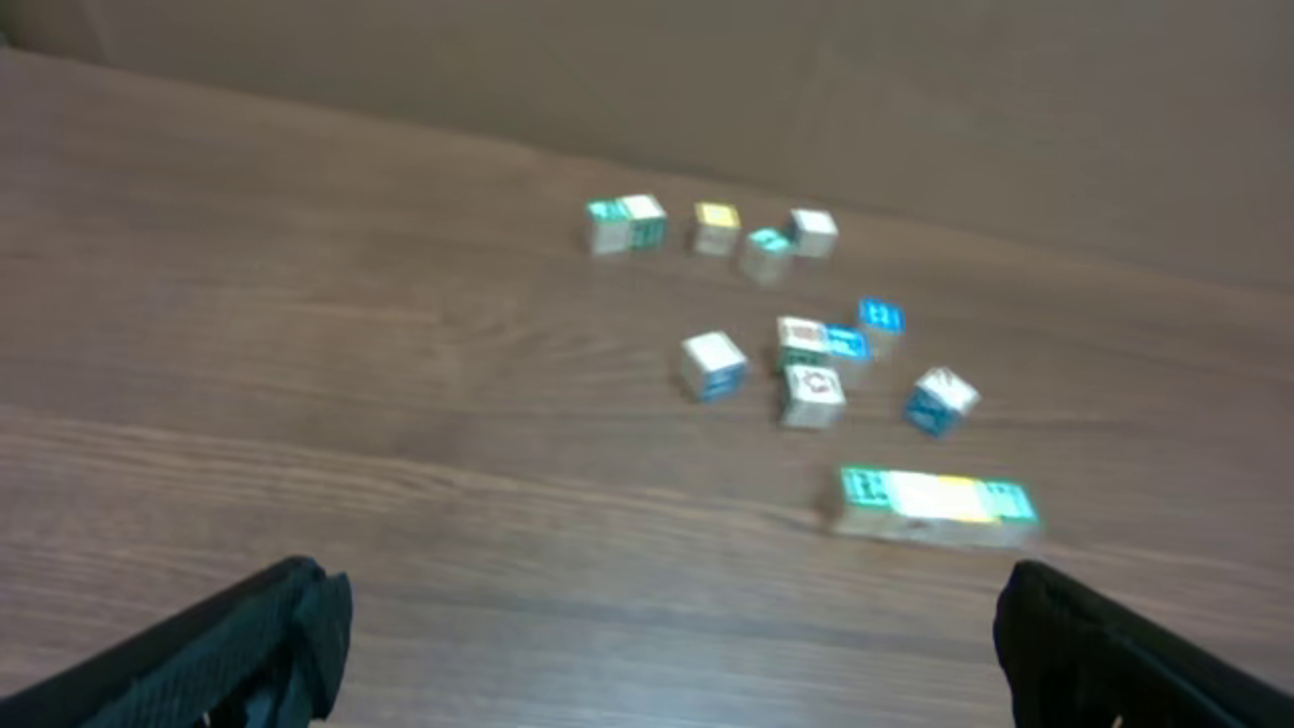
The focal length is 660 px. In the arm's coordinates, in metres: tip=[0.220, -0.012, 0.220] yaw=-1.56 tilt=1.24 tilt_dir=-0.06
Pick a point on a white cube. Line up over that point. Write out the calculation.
White cube: pixel (815, 393)
Spot straight below the gripper: below the picture
Offset right in the picture ≈ 0.151 m
Offset up in the picture ≈ 0.244 m
Picture right, in the arm's axes = (cos(yaw), sin(yaw)) = (cos(-1.56), sin(-1.56)) = (0.011, -1.000)
Picture up, in the arm's axes = (-sin(yaw), cos(yaw)) = (1.000, 0.011)
Move = offset right × picture right + offset up × picture up = 0.151 × (0.011, -1.000) + 0.244 × (1.000, 0.011) = (0.246, -0.148) m
New position = tip + move = (0.220, -0.012) + (0.246, -0.148) = (0.466, -0.160) m
Length of the move = √(0.246² + (-0.148)²) = 0.287 m
Lined up to begin with (within 0.02 m)? 0.287 ≥ 0.02, so no
